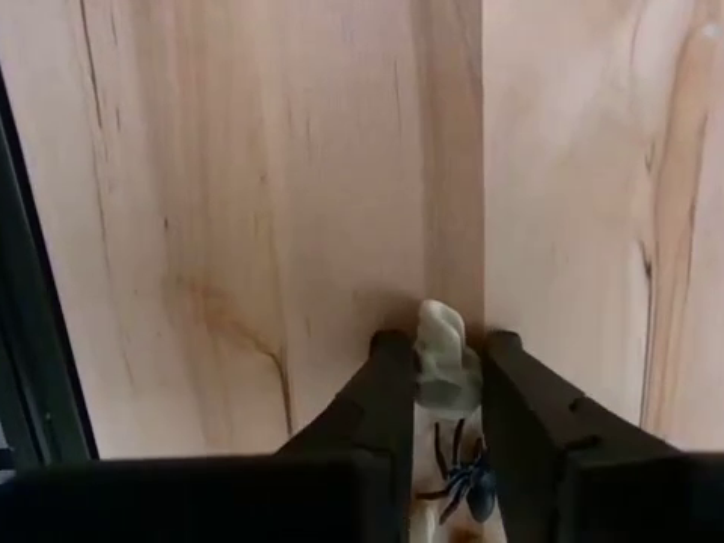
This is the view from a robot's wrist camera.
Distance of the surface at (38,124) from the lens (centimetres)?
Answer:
9.8
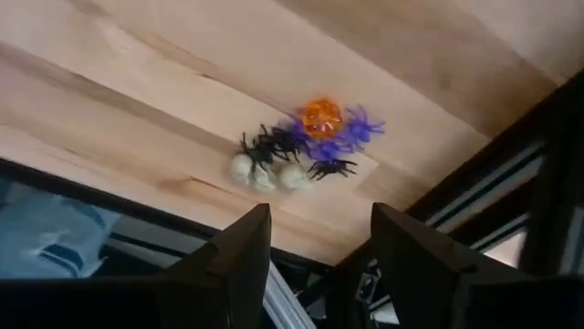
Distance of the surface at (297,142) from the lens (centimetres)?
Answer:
18.4
